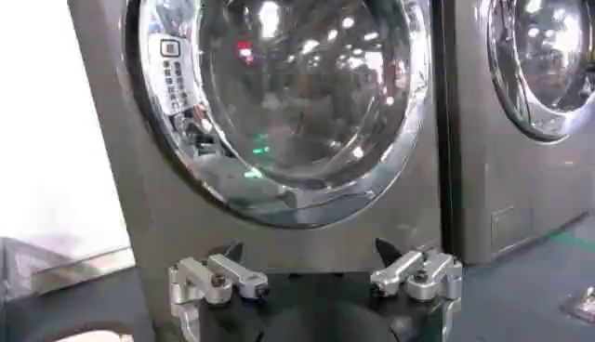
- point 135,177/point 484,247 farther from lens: point 484,247
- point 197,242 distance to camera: 53.5 cm
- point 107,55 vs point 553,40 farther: point 553,40
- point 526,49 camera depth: 83.1 cm
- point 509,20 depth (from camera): 78.3 cm
